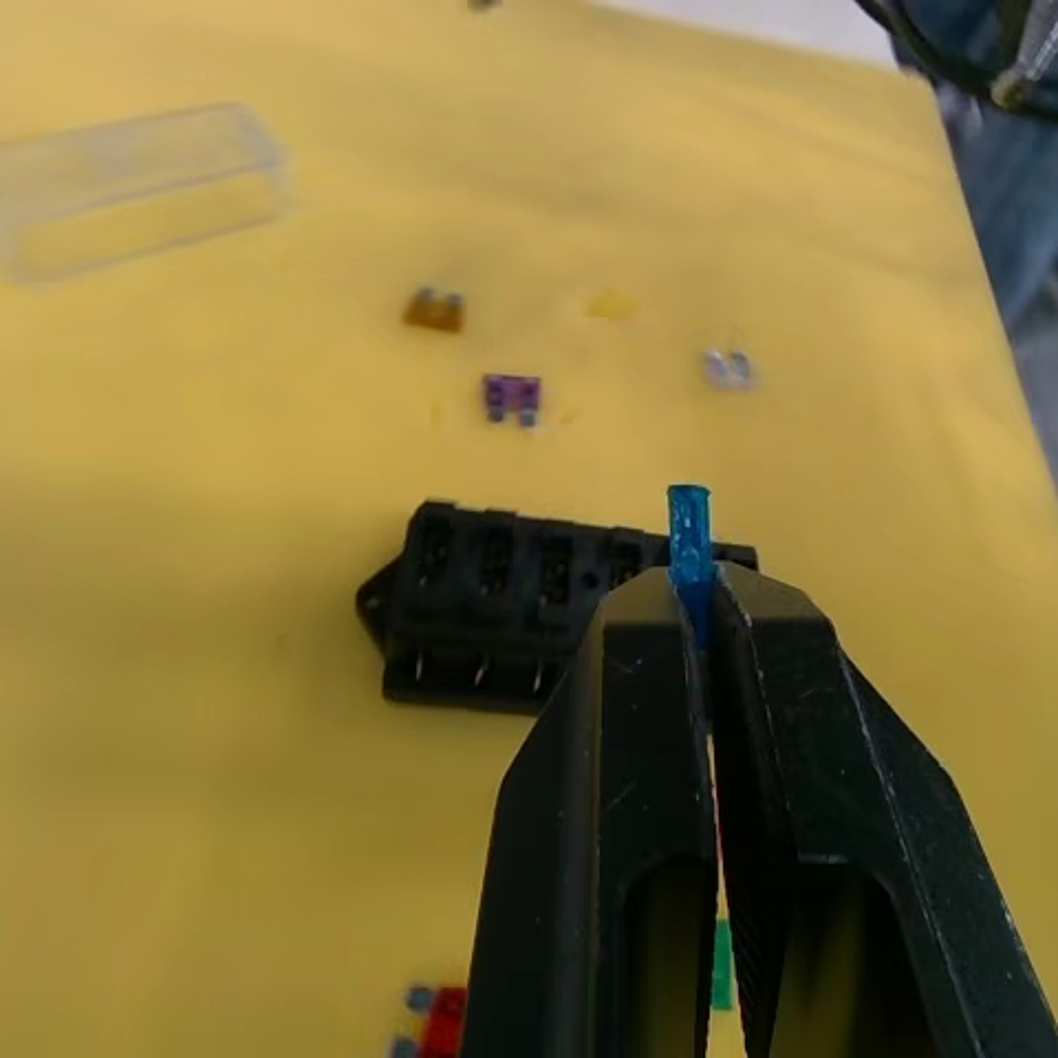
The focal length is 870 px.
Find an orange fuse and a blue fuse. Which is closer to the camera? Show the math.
Orange fuse: at (430, 311), depth ≈ 29.6 cm
Blue fuse: at (691, 530), depth ≈ 9.5 cm
Depths: 9.5 < 29.6
Closer: blue fuse
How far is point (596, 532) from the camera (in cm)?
22.0
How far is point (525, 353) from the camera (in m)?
0.30
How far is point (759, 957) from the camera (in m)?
0.07
